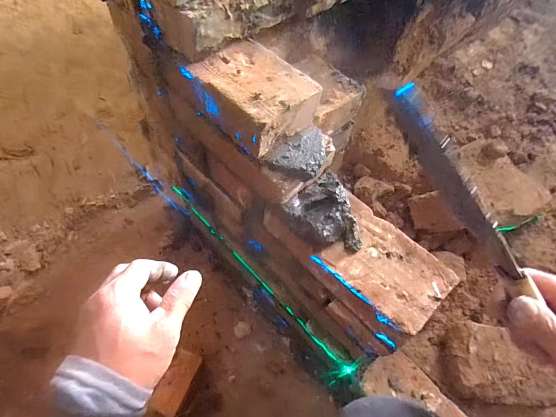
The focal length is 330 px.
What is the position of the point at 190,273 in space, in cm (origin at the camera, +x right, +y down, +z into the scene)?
(-8.2, 6.1, 30.3)

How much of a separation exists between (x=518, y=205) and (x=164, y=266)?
821 millimetres

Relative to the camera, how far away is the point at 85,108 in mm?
995

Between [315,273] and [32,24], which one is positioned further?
[32,24]

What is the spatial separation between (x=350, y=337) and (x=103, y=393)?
34.1cm

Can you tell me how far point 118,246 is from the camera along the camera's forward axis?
76.3cm

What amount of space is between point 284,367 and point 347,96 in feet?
1.690

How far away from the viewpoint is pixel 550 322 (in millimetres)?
243

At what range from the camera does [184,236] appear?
79.7 centimetres

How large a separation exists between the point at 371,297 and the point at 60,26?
4.983 ft

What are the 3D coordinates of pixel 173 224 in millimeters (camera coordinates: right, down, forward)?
(-262, 41, 813)

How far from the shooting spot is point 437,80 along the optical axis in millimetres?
969

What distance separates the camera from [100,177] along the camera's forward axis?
86.1 cm

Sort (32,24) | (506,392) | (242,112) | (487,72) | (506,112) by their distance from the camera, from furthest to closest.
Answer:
(32,24), (487,72), (506,112), (506,392), (242,112)

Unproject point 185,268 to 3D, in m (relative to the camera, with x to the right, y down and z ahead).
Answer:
(-0.212, 0.137, 0.740)

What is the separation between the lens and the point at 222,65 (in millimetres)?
391

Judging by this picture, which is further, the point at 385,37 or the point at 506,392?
the point at 385,37

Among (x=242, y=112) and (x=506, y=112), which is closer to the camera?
(x=242, y=112)

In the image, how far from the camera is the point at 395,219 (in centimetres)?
81.6

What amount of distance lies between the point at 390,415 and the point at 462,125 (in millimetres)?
877

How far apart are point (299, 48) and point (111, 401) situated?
53.0 centimetres

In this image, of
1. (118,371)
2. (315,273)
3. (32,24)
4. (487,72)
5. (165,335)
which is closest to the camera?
(118,371)

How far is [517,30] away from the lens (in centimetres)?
120.6
